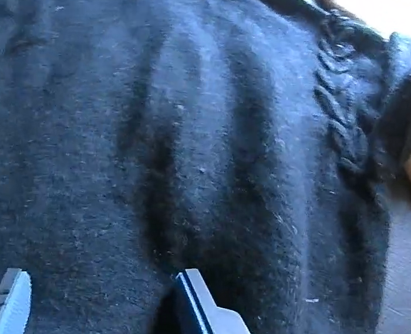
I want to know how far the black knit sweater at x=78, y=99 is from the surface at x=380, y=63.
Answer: 21.6 cm
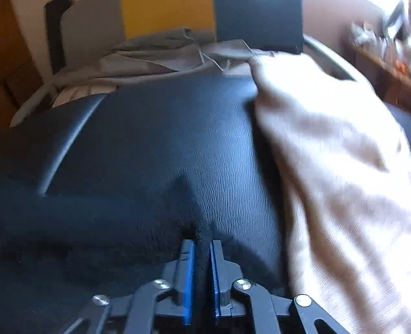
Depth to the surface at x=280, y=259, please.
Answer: 13.6 cm
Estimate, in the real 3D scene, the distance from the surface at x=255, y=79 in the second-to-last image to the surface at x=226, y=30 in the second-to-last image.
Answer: 5.8 cm
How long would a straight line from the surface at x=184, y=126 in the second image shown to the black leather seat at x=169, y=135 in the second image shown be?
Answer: 2.6 cm
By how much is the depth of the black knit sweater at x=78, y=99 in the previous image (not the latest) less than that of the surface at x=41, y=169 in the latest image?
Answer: 6.4 cm
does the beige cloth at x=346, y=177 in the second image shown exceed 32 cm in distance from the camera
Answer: No
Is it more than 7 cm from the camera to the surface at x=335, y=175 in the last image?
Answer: Yes
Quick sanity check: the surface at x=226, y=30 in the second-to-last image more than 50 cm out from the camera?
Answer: No
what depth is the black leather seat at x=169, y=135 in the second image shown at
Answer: 25.3 cm
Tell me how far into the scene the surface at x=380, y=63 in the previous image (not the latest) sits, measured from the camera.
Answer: 24.4 cm
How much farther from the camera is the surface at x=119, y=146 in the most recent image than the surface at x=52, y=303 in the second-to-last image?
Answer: 12.9 cm
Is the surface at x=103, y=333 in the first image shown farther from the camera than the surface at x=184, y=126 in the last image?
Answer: No
